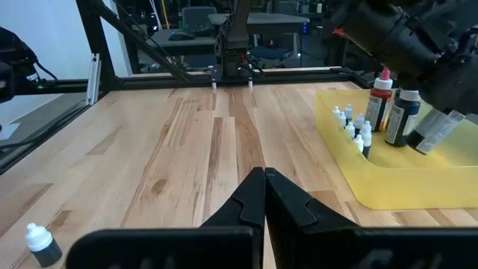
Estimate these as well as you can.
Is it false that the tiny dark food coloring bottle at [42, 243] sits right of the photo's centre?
yes
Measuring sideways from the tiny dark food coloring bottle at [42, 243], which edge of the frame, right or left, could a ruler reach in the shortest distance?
left
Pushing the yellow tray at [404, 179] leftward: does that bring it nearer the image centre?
yes
